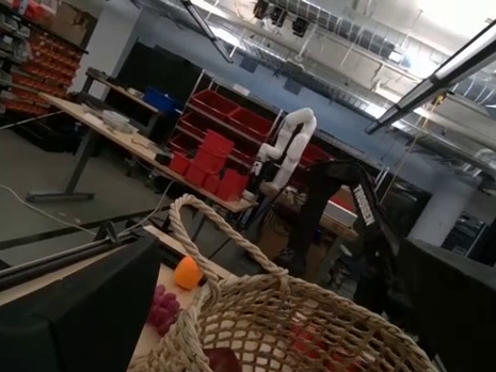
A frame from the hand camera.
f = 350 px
to get to the basket at pixel (304, 337), which way does the gripper go and how far on each axis
[A] 56 mm right, 271 mm up, 263 mm forward
[B] 56 mm left, 271 mm down, 263 mm forward
[C] 56 mm left, 271 mm up, 263 mm forward
[D] 56 mm right, 271 mm down, 263 mm forward
Answer: D
